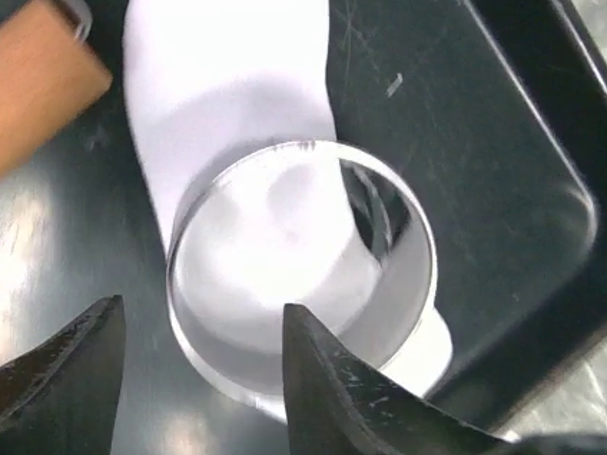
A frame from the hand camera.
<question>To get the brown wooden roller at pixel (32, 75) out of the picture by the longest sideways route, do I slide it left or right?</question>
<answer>right</answer>
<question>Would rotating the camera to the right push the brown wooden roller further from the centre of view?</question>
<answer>yes</answer>
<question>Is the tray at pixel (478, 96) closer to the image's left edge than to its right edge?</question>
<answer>no</answer>
